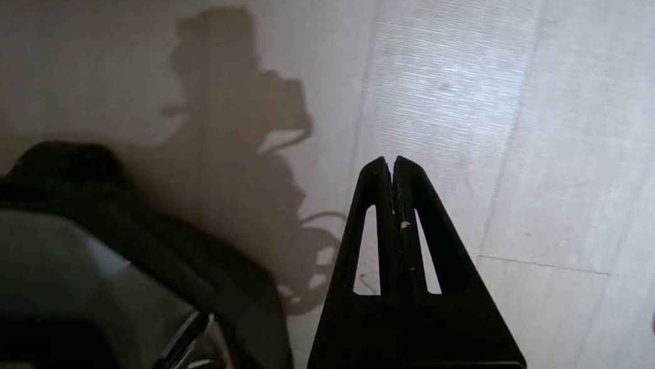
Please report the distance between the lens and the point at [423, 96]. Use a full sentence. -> The point at [423, 96] is at a depth of 523 millimetres.
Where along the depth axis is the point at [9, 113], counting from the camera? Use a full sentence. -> The scene depth at the point at [9, 113] is 565 millimetres.
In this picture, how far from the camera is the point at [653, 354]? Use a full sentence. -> The distance from the camera to the point at [653, 354] is 610 millimetres.
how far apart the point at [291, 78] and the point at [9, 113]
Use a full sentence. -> The point at [9, 113] lies at a distance from the point at [291, 78] of about 379 millimetres.
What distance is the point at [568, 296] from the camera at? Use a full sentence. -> The image puts the point at [568, 296] at a depth of 592 millimetres.
